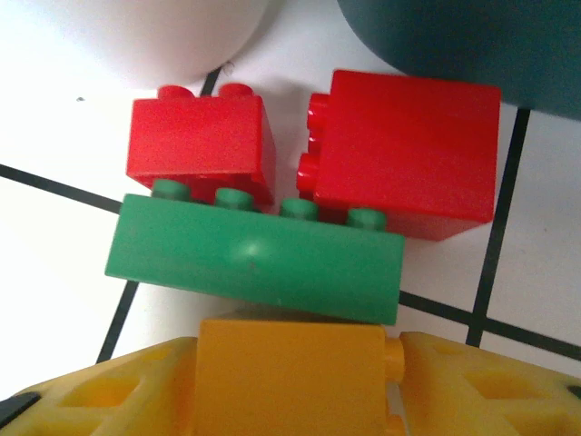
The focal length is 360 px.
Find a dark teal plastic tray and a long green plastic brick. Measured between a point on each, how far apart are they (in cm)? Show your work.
Dark teal plastic tray: pixel (472, 37), depth ≈ 8.0 cm
Long green plastic brick: pixel (254, 260), depth ≈ 7.6 cm
Offset across the image ≈ 6.9 cm
Depth offset = 8.0 - 7.6 = 0.4 cm
Distance = √(offset across the image² + depth offset²) = √(6.9² + 0.4²) = 6.9 cm
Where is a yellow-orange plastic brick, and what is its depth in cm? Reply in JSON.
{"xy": [290, 359], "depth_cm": 7.0}
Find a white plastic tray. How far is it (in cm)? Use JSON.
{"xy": [135, 28], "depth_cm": 8.4}
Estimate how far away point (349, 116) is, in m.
0.081
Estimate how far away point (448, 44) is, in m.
0.085
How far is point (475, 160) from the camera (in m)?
0.077
